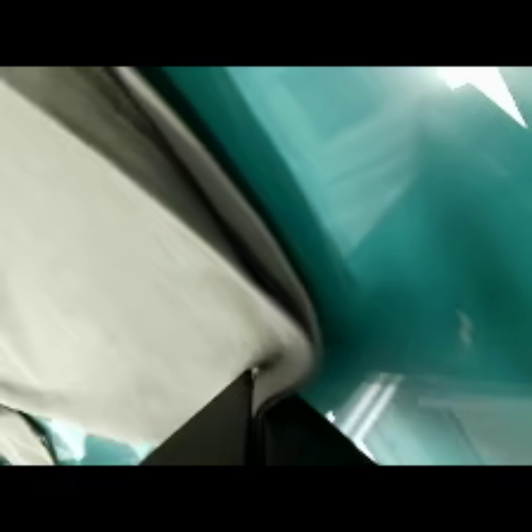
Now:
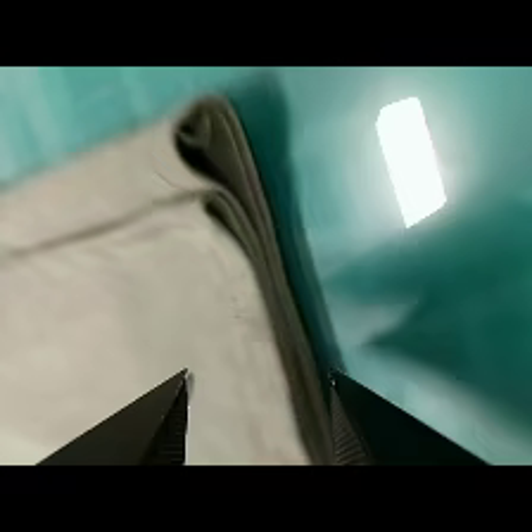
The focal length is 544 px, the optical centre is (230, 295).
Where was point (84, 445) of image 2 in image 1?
on the gripper
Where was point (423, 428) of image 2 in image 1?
on the gripper
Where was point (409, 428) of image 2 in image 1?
on the gripper
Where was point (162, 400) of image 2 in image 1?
on the gripper
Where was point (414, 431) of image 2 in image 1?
on the gripper
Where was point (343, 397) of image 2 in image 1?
on the gripper
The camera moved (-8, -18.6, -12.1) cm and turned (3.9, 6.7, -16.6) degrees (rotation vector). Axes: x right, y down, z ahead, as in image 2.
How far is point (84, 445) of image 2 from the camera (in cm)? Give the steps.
Match in image 1: it moves with the camera, so can't triangulate
Depth ≈ 11.7 cm
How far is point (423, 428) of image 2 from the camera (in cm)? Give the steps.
Match in image 1: it moves with the camera, so can't triangulate
Depth ≈ 12.1 cm
